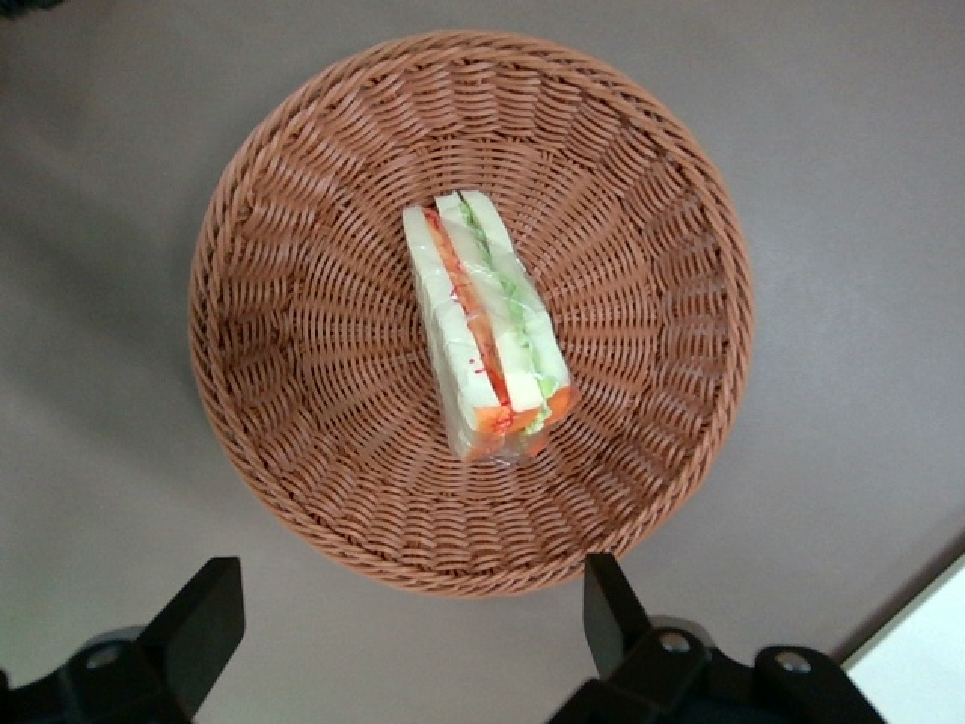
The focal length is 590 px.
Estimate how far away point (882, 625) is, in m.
0.397
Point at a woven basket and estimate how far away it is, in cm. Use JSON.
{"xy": [312, 370], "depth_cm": 34.8}
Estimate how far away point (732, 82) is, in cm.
33.0
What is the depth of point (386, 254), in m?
0.334
